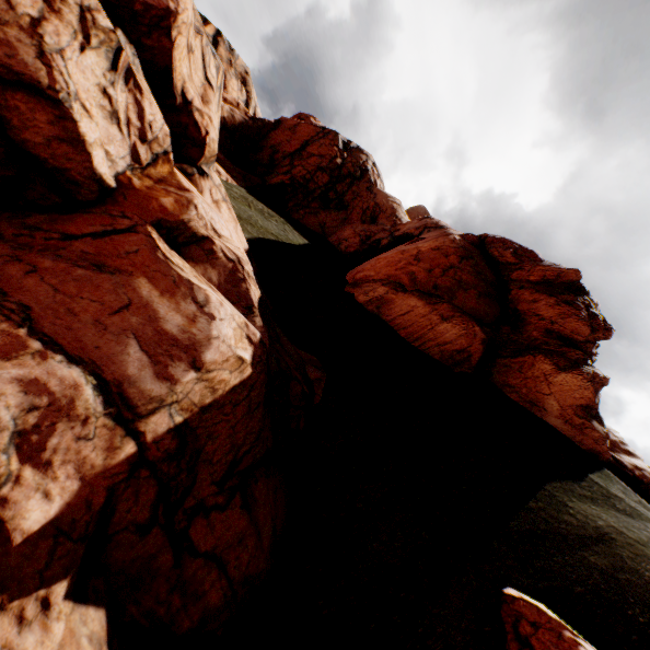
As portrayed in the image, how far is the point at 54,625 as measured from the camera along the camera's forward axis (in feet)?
14.2

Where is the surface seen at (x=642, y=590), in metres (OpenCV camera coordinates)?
(7.19, 6.00, 7.98)

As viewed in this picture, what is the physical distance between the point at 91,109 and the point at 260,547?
10.3m

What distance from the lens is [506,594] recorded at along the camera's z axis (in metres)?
7.59

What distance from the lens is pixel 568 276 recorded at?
1692cm

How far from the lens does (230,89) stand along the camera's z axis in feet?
170

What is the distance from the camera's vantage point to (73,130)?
24.2ft

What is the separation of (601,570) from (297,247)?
18.9 m

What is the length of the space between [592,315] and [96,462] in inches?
790

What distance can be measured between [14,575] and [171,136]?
12389mm

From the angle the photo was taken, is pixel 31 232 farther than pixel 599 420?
No

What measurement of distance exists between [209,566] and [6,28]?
10.7m

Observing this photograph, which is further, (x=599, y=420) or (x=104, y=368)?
(x=599, y=420)

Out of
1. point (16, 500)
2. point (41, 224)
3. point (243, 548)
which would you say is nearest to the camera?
point (16, 500)

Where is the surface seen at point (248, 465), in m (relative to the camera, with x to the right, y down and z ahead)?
(-1.75, 3.23, 8.02)

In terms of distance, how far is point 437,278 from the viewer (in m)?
17.6

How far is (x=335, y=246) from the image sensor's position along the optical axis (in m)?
28.0

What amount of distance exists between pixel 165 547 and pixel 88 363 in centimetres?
340

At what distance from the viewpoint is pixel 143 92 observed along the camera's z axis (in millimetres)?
9390

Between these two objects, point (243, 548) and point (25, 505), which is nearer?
point (25, 505)

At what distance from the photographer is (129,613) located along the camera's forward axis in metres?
5.22

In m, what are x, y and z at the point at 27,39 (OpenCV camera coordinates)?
(-5.78, -5.56, 6.78)

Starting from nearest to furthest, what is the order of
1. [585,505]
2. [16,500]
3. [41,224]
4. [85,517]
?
[16,500] < [85,517] < [41,224] < [585,505]
